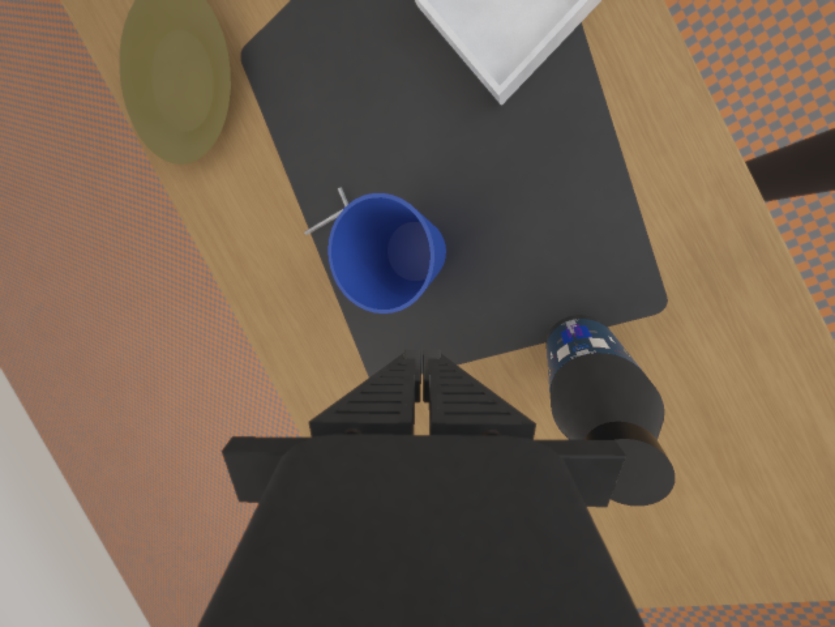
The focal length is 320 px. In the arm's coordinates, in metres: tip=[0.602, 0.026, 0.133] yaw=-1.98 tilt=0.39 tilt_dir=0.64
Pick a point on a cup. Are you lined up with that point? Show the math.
Cup: pixel (384, 252)
Where the gripper would land: (484, 294)
Error right in the picture ≈ -0.099 m
Error up in the picture ≈ 0.039 m
Picture right, in the arm's axes = (cos(yaw), sin(yaw)) = (cos(-1.98), sin(-1.98)) = (-0.398, -0.917)
Picture up, in the arm's axes = (-sin(yaw), cos(yaw)) = (0.917, -0.398)
Move = error right × picture right + error up × picture up = -0.099 × (-0.398, -0.917) + 0.039 × (0.917, -0.398) = (0.075, 0.075) m
Goal = tip + move = (0.602, 0.026) + (0.075, 0.075) = (0.677, 0.101) m
Distance to move = √(0.075² + 0.075²) = 0.106 m
Lined up (within 0.02 m)? 0.106 ≥ 0.02, so no
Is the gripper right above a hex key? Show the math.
Hex key: pixel (330, 217)
Where the gripper would land: (484, 294)
Error right in the picture ≈ -0.163 m
Error up in the picture ≈ 0.074 m
Picture right, in the arm's axes = (cos(yaw), sin(yaw)) = (cos(-1.98), sin(-1.98)) = (-0.398, -0.917)
Picture up, in the arm's axes = (-sin(yaw), cos(yaw)) = (0.917, -0.398)
Move = error right × picture right + error up × picture up = -0.163 × (-0.398, -0.917) + 0.074 × (0.917, -0.398) = (0.133, 0.120) m
Goal = tip + move = (0.602, 0.026) + (0.133, 0.120) = (0.735, 0.146) m
Distance to move = √(0.133² + 0.120²) = 0.179 m
Lined up (within 0.02 m)? 0.179 ≥ 0.02, so no
